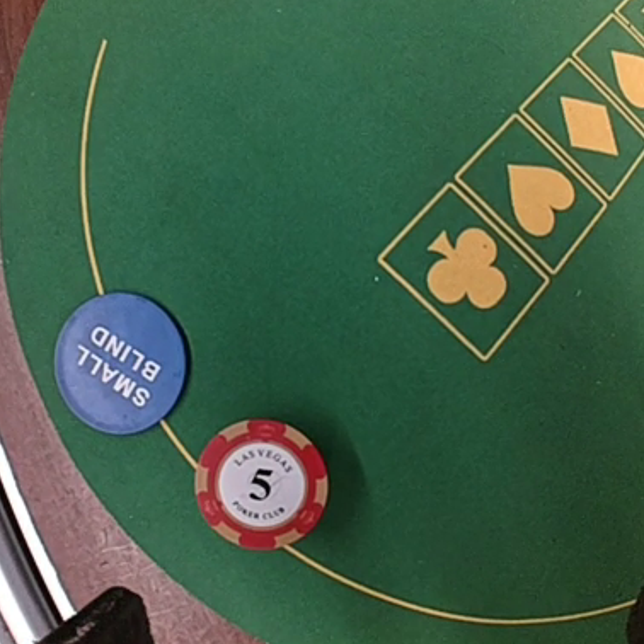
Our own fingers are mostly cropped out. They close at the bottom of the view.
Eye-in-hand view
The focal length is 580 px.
Query: Hey, is the hand aimed at the blue small-blind disc to within about 0.04 meters? (yes/no)
Result: no
Query: Given the gripper's current pointing direction, how far ahead of the fingertips is the blue small-blind disc (m)? Digits only.
Result: 0.101
